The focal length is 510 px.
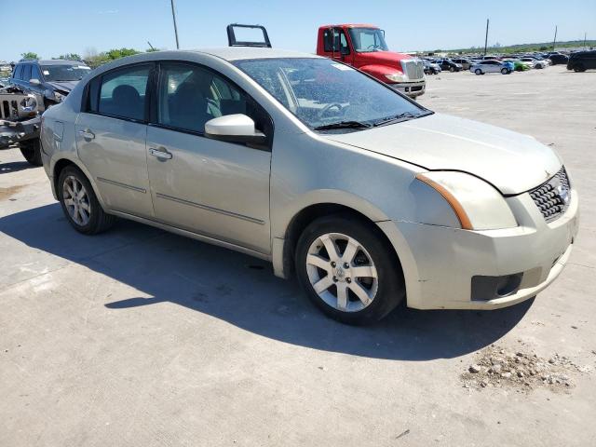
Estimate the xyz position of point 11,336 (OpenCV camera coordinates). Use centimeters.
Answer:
(-184, 73, 330)

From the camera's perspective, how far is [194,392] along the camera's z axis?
8.83ft

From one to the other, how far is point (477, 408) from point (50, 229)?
4554mm

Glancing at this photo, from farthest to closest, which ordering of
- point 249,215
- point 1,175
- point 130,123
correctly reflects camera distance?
point 1,175
point 130,123
point 249,215

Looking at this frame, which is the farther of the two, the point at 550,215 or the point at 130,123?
the point at 130,123

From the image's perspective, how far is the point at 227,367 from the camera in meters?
2.90

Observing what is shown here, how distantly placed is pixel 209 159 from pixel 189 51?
0.95 m

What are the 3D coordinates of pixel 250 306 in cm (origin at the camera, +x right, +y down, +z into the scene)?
(-33, 58, 359)

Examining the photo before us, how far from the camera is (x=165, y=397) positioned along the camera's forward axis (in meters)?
2.66

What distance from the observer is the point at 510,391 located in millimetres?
2615

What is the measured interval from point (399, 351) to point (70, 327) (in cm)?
213

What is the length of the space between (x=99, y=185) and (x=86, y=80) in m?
1.03

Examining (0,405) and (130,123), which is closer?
(0,405)

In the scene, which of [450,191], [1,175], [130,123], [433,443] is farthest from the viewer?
[1,175]

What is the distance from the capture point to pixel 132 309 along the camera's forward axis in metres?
3.60

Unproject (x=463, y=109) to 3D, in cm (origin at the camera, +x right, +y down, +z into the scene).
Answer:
(502, -346, 1563)

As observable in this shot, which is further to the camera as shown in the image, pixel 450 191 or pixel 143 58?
pixel 143 58

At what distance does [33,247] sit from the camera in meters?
4.87

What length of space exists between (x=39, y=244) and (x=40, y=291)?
1155 mm

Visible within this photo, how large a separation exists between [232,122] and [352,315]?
4.72 feet

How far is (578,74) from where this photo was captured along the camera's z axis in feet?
131

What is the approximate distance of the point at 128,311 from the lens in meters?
3.58

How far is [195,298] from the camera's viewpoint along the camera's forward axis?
3.73m
